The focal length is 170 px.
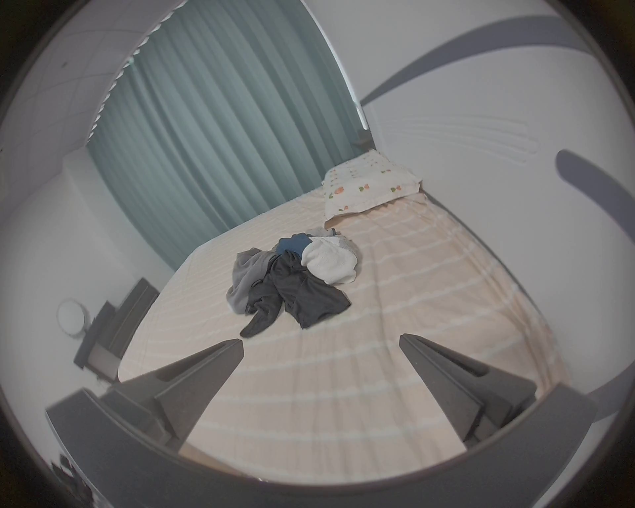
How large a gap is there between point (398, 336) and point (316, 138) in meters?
1.55

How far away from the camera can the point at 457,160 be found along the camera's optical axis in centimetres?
30.2

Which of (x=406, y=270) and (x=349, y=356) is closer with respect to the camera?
(x=349, y=356)

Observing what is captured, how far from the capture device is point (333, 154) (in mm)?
1415

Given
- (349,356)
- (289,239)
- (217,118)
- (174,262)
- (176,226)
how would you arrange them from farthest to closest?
(174,262) → (176,226) → (217,118) → (289,239) → (349,356)

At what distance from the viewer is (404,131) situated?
50.9cm

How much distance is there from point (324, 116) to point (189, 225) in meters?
1.97

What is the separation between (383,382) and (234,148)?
6.005 feet

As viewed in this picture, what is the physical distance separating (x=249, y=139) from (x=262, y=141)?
4.79 inches

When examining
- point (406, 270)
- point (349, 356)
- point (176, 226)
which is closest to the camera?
point (349, 356)

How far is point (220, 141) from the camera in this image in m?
1.27

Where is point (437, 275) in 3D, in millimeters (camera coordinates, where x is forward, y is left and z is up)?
(350, -281, -49)

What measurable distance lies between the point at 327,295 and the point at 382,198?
454mm

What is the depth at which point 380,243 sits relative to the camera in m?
0.52

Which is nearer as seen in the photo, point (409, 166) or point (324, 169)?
point (409, 166)

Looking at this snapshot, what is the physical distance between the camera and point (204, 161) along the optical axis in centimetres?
138.4

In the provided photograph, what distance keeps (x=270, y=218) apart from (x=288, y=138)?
738 mm

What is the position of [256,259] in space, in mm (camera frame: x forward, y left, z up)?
(552, 200, -16)

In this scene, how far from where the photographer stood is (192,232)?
192.0 cm

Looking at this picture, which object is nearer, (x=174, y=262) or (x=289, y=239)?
(x=289, y=239)

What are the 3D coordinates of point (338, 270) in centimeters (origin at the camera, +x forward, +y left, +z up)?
(44.6, -5.6, -4.0)

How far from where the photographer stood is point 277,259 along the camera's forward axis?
54.7 centimetres

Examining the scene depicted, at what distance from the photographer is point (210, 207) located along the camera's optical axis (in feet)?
5.55
